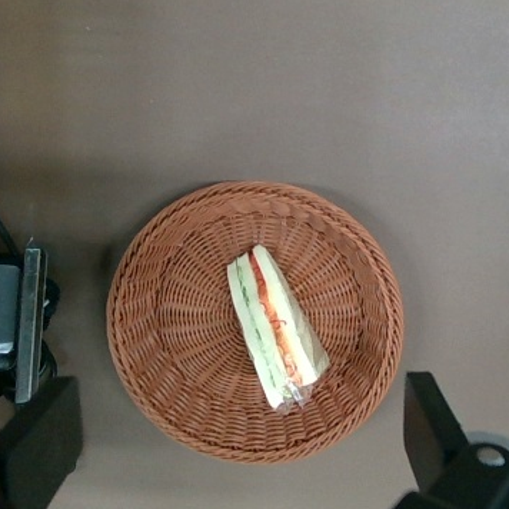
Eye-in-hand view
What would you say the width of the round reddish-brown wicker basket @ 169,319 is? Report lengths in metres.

Approximately 0.290 m.

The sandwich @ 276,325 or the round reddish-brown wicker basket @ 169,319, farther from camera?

The round reddish-brown wicker basket.

